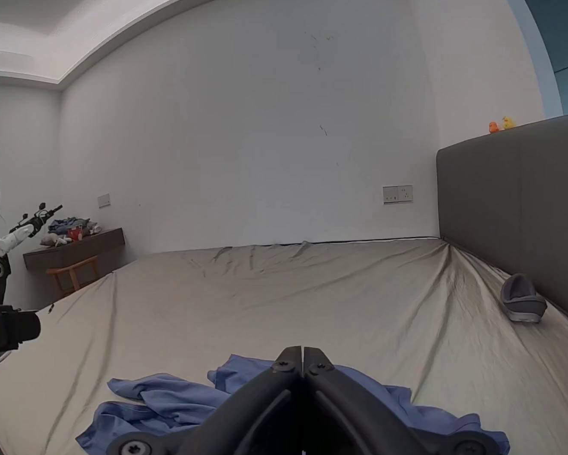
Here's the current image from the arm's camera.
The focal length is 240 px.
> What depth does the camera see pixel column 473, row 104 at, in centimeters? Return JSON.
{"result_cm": 75.8}
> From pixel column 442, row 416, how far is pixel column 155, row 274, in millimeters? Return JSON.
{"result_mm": 1295}
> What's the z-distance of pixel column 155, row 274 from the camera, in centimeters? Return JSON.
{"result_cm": 115.4}
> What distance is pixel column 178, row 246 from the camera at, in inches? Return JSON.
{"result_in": 64.4}
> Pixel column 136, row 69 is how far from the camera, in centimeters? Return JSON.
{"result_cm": 148.3}
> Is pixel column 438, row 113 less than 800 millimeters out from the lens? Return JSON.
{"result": false}
